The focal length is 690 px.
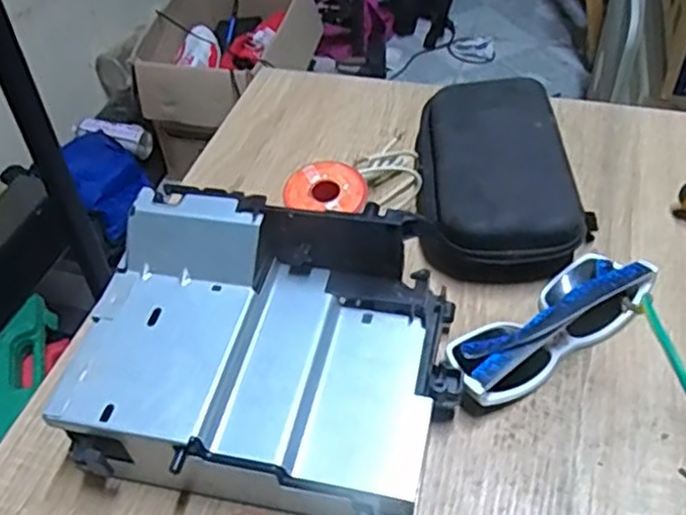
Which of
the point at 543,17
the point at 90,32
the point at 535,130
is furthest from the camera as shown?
the point at 543,17

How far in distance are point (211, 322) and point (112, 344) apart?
53 millimetres

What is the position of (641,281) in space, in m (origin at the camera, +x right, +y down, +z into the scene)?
(0.178, 0.014, 0.414)

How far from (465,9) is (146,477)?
1.951 meters

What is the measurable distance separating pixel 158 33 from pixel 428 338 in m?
1.378

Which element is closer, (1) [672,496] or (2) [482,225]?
(1) [672,496]

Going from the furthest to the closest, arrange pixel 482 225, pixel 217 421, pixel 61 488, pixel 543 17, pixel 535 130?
1. pixel 543 17
2. pixel 535 130
3. pixel 482 225
4. pixel 61 488
5. pixel 217 421

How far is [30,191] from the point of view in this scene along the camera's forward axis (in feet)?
3.280

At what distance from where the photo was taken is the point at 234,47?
1582mm

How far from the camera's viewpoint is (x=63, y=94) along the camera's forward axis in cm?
158.1

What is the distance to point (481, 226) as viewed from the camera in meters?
0.428

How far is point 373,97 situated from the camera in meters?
0.607

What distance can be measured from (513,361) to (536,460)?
0.054 meters

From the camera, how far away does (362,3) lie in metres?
1.807

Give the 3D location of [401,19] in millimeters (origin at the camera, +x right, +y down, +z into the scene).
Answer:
(168, -685, 1996)

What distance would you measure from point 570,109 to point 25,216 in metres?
0.762

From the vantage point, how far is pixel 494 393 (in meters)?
0.380

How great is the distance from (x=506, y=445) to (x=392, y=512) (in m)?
0.084

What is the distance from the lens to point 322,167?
45.9 cm

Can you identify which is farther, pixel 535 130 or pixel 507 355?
pixel 535 130

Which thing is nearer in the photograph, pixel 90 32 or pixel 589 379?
pixel 589 379

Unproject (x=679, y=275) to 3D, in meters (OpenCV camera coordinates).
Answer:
(0.218, 0.012, 0.449)

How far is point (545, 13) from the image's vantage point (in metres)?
2.015
